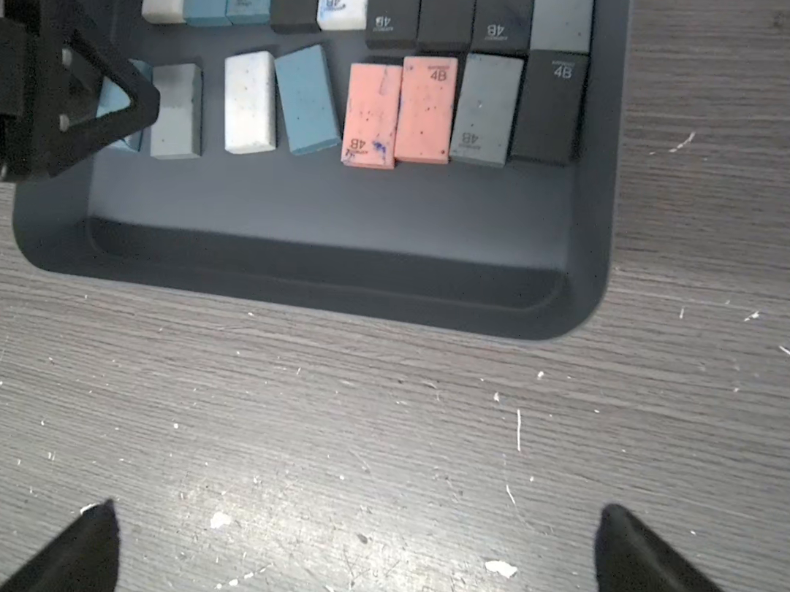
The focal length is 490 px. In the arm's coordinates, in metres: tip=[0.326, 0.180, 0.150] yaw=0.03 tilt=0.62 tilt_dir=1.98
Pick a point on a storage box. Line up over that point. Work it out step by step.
Storage box: pixel (333, 268)
Spot straight below the gripper: (446, 399)
Offset right in the picture ~ -0.054 m
Offset up in the picture ~ 0.057 m
Picture right, in the arm's axes = (cos(yaw), sin(yaw)) = (cos(0.03), sin(0.03)) = (1.000, 0.030)
Picture up, in the arm's axes = (-sin(yaw), cos(yaw)) = (-0.030, 1.000)
Move = offset right * picture right + offset up * picture up = -0.054 * (1.000, 0.030) + 0.057 * (-0.030, 1.000) = (-0.056, 0.055) m
Goal = tip + move = (0.326, 0.180) + (-0.056, 0.055) = (0.270, 0.235) m
Length of the move = sqrt((-0.056)**2 + 0.055**2) = 0.078 m
Lined up before the move (within 0.02 m)? 0.078 >= 0.02, so no
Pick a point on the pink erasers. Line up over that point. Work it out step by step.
Pink erasers: pixel (424, 110)
Spot straight below the gripper: (446, 399)
Offset right in the picture ~ -0.006 m
Offset up in the picture ~ 0.123 m
Picture right, in the arm's axes = (cos(yaw), sin(yaw)) = (cos(0.03), sin(0.03)) = (1.000, 0.030)
Picture up, in the arm's axes = (-sin(yaw), cos(yaw)) = (-0.030, 1.000)
Move = offset right * picture right + offset up * picture up = -0.006 * (1.000, 0.030) + 0.123 * (-0.030, 1.000) = (-0.010, 0.123) m
Goal = tip + move = (0.326, 0.180) + (-0.010, 0.123) = (0.316, 0.303) m
Length of the move = sqrt((-0.010)**2 + 0.123**2) = 0.123 m
Lined up before the move (within 0.02 m)? 0.123 >= 0.02, so no
